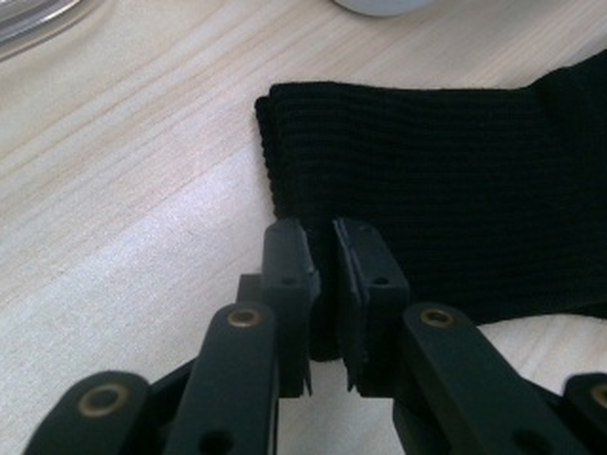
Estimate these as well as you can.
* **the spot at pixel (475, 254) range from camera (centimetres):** 11
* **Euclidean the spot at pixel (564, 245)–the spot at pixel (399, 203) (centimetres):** 5
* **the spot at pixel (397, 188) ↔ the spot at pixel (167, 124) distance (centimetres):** 7
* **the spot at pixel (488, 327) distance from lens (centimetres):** 11
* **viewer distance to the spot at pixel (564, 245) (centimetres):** 12
